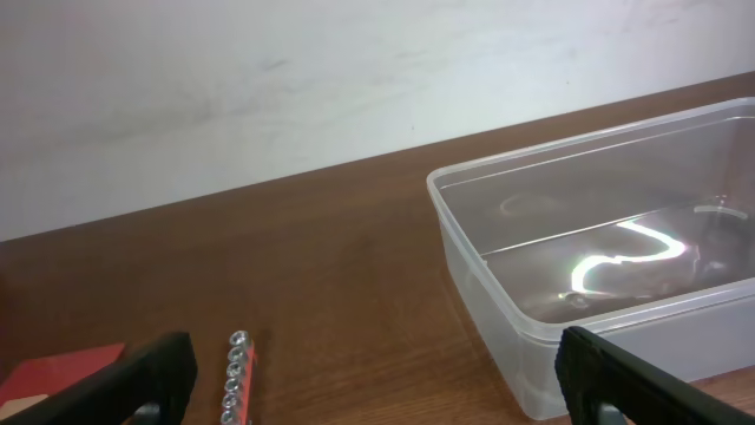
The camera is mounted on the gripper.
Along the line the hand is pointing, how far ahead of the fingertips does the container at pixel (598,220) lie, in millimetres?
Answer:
263
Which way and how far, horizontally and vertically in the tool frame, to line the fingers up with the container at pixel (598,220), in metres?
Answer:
0.22 to the right, 0.10 down
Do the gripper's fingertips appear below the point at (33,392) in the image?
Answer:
no
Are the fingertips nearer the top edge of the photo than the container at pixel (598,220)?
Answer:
no
